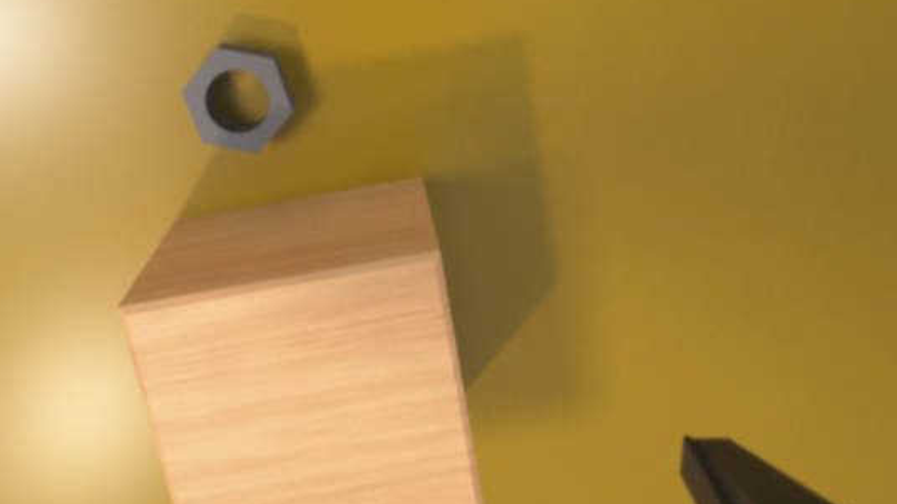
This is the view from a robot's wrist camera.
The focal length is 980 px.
To point the jaws dead-on at the nut, how much should they move horizontally and vertically in the gripper frame? I need it in inches.
Left 0.9 inches / up 0.5 inches
Is the robot's tool lined up with the cube, allowing 0.4 inches of error?
No
Alignment to pixel (690, 71), two components please: lateral and vertical. I need it in inches.
Right 2.8 inches / up 0.9 inches
Approach-axis distance from fingertips to the cube, please. I need it in inches.
Roughly 2.4 inches
How far does pixel (355, 437) sit from the gripper fingertips? I need it in inches.
Roughly 2.7 inches
how far till the fingertips are even with the nut
I need it in inches.
Roughly 4.2 inches
